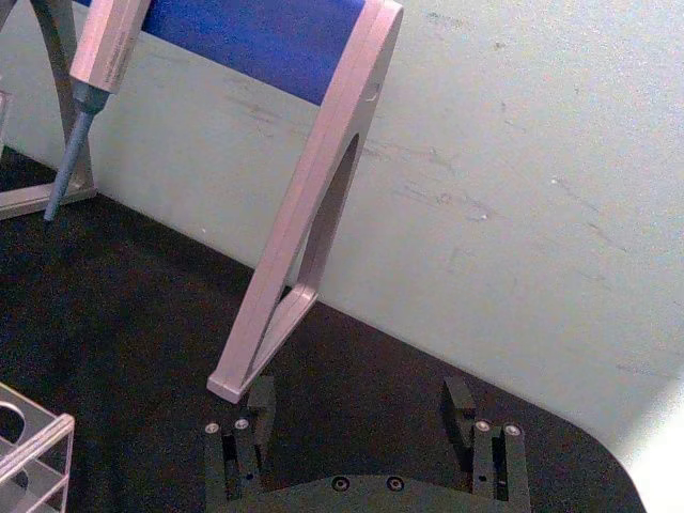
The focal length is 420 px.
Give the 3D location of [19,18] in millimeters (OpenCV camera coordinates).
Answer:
(-342, -255, 447)

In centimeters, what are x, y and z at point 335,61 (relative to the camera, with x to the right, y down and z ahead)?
(-0.3, -11.9, 25.6)

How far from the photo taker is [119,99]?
1.454 feet

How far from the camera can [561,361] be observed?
411 mm

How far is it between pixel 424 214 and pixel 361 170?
73 millimetres

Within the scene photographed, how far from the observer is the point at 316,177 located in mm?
262

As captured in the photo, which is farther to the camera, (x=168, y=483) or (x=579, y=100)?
(x=579, y=100)

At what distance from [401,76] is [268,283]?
8.55 inches

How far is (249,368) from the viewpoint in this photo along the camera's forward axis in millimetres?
296

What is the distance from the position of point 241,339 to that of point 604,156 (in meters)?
0.322

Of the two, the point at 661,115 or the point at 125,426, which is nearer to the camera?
the point at 125,426

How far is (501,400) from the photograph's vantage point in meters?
0.409

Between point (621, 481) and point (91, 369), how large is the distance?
0.448 meters

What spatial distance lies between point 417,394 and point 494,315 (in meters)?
0.112

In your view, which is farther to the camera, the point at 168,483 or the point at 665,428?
the point at 665,428

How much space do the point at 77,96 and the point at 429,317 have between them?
0.349 metres

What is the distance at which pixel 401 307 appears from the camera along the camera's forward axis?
435 mm

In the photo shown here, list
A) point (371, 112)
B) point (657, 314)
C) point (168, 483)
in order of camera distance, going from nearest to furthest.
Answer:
point (168, 483) → point (371, 112) → point (657, 314)

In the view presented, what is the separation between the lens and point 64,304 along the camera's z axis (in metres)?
0.322

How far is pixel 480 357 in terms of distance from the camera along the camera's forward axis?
430 millimetres

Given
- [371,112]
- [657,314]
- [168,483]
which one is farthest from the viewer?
[657,314]

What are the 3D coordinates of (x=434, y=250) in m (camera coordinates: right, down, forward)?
(0.092, -0.006, 0.407)

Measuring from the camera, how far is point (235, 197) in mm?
446
